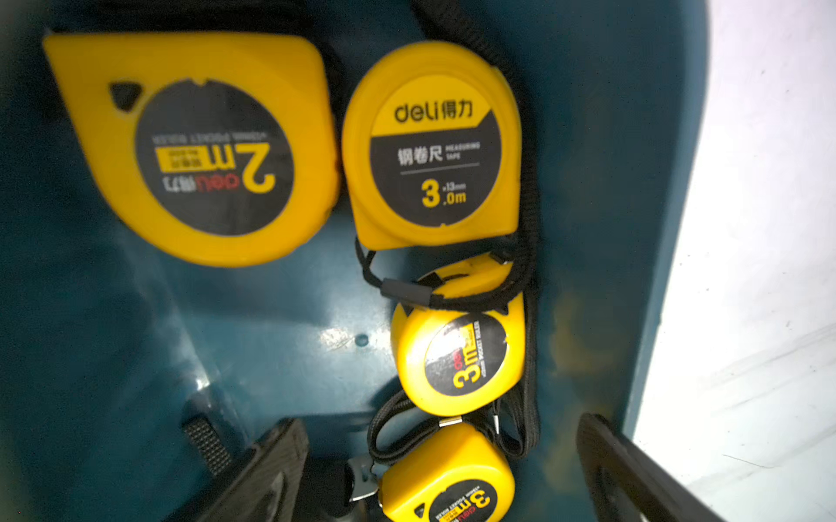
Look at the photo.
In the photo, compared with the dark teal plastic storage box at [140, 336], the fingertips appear lower.
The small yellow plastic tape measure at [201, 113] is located 103 millimetres from the end effector's fingertips.
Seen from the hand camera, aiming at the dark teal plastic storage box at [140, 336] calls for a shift up.
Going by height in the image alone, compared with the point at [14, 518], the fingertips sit higher.
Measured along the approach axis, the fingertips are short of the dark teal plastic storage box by 18 millimetres.
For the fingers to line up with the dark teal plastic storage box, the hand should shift 101 millimetres left.
